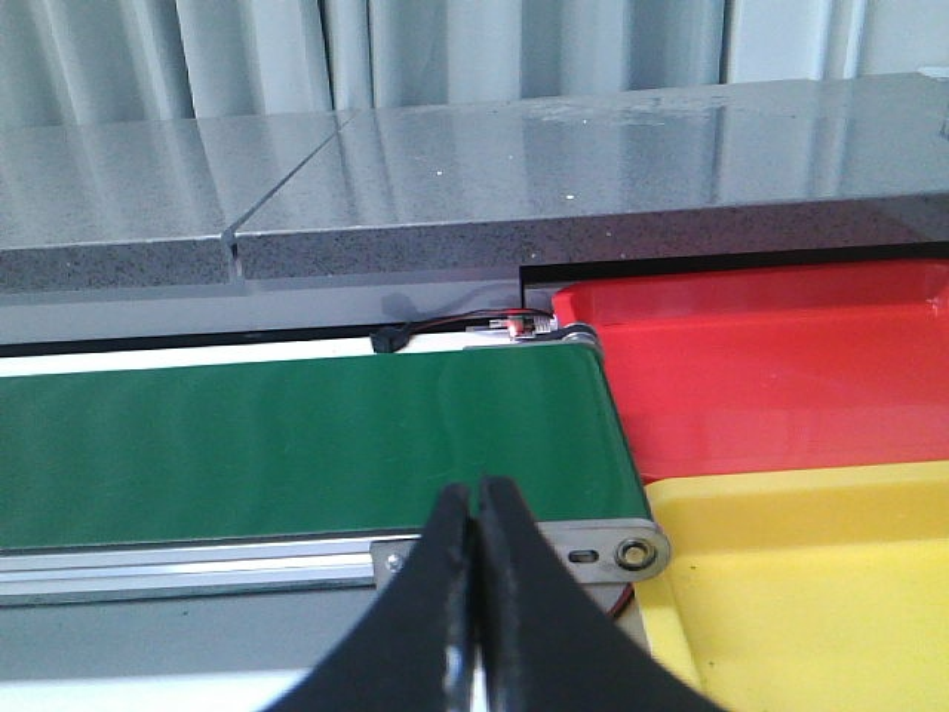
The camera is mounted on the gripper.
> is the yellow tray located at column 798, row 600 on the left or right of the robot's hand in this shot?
right
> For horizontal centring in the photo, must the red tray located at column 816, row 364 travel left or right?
left
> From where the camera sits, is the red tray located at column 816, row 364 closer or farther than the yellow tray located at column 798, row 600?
farther
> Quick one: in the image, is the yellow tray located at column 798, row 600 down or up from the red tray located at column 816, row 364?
down
